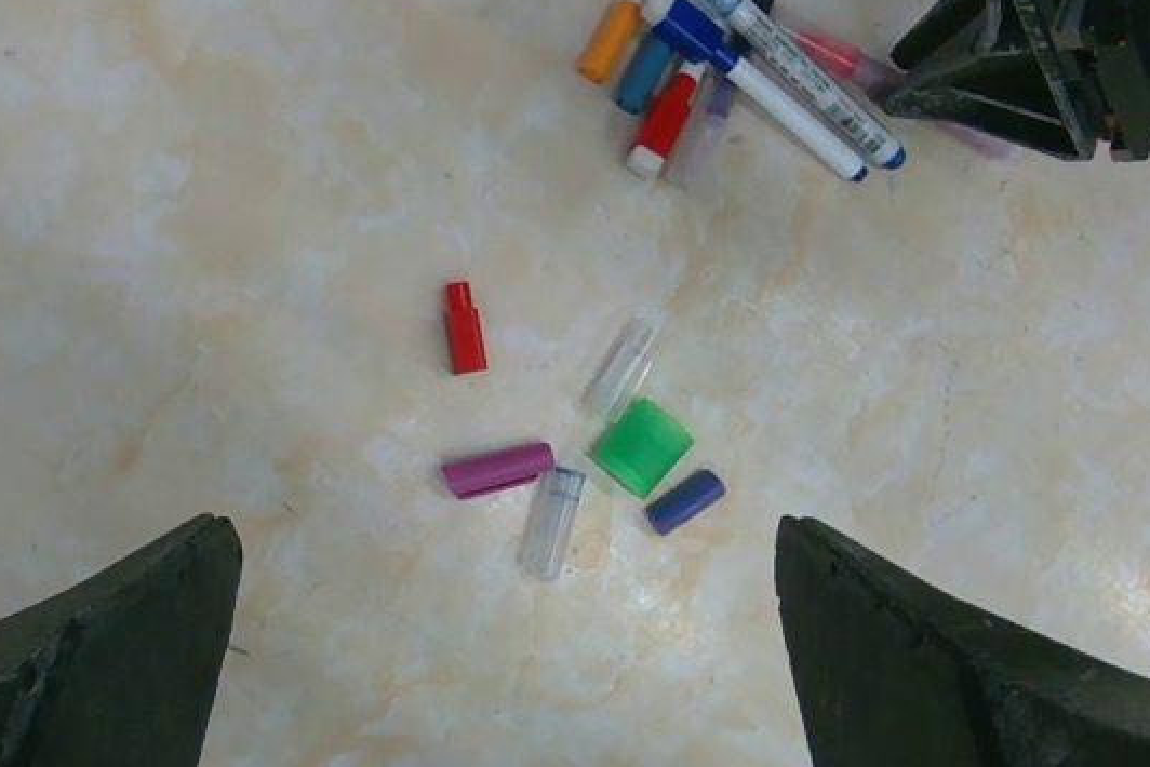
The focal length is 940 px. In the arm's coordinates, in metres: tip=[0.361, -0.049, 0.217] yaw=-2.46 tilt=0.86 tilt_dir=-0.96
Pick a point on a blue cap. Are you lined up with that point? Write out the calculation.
Blue cap: pixel (694, 493)
Where the gripper would land if lowered vertically: (459, 469)
Offset right in the picture ≈ 0.091 m
Offset up in the picture ≈ -0.010 m
Picture right, in the arm's axes = (cos(yaw), sin(yaw)) = (cos(-2.46), sin(-2.46)) = (-0.777, -0.630)
Picture up, in the arm's axes = (-sin(yaw), cos(yaw)) = (0.630, -0.777)
Move = offset right × picture right + offset up × picture up = 0.091 × (-0.777, -0.630) + (-0.010) × (0.630, -0.777) = (-0.077, -0.050) m
New position = tip + move = (0.361, -0.049) + (-0.077, -0.050) = (0.284, -0.099) m
Length of the move = √((-0.077)² + (-0.050)²) = 0.092 m
Lined up (within 0.02 m)? 0.092 ≥ 0.02, so no
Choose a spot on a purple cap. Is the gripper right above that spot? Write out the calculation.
Purple cap: pixel (511, 467)
Where the gripper would land if lowered vertically: (459, 469)
Offset right in the picture ≈ 0.019 m
Offset up in the picture ≈ 0.001 m
Picture right, in the arm's axes = (cos(yaw), sin(yaw)) = (cos(-2.46), sin(-2.46)) = (-0.777, -0.630)
Picture up, in the arm's axes = (-sin(yaw), cos(yaw)) = (0.630, -0.777)
Move = offset right × picture right + offset up × picture up = 0.019 × (-0.777, -0.630) + 0.001 × (0.630, -0.777) = (-0.014, -0.013) m
New position = tip + move = (0.361, -0.049) + (-0.014, -0.013) = (0.347, -0.062) m
Length of the move = √((-0.014)² + (-0.013)²) = 0.019 m
Lined up (within 0.02 m)? 0.019 < 0.02, so yes
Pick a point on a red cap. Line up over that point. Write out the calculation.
Red cap: pixel (459, 305)
Where the gripper would land if lowered vertically: (459, 469)
Offset right in the picture ≈ -0.001 m
Offset up in the picture ≈ 0.061 m
Picture right, in the arm's axes = (cos(yaw), sin(yaw)) = (cos(-2.46), sin(-2.46)) = (-0.777, -0.630)
Picture up, in the arm's axes = (-sin(yaw), cos(yaw)) = (0.630, -0.777)
Move = offset right × picture right + offset up × picture up = -0.001 × (-0.777, -0.630) + 0.061 × (0.630, -0.777) = (0.039, -0.047) m
New position = tip + move = (0.361, -0.049) + (0.039, -0.047) = (0.400, -0.096) m
Length of the move = √(0.039² + (-0.047)²) = 0.061 m
Lined up before the move (within 0.02 m)? 0.061 ≥ 0.02, so no
